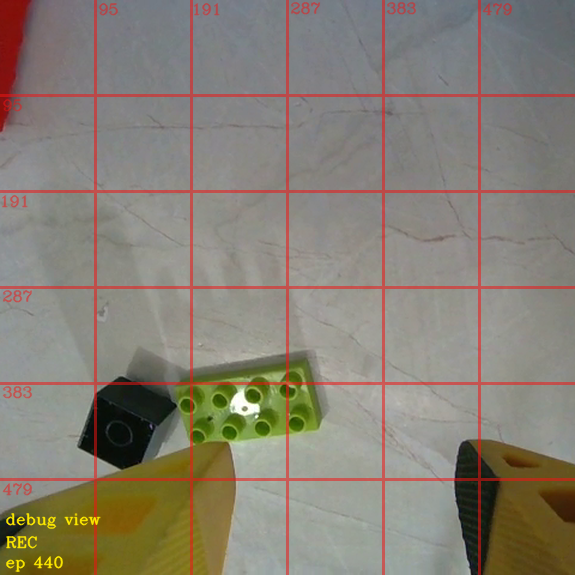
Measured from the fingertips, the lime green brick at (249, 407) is 13.0cm away.
